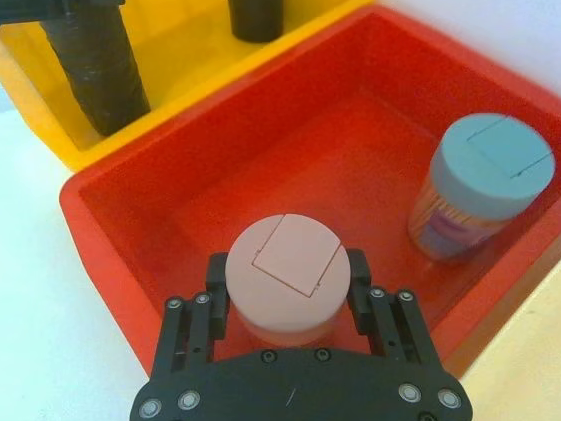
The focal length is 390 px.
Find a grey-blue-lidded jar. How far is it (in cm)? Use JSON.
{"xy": [493, 163], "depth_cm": 17.6}
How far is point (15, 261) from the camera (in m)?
0.260
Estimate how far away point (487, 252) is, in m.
0.231
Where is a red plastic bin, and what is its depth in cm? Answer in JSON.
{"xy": [326, 135], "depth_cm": 29.7}
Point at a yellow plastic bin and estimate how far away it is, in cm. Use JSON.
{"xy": [188, 55], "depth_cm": 35.5}
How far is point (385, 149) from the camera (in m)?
0.288
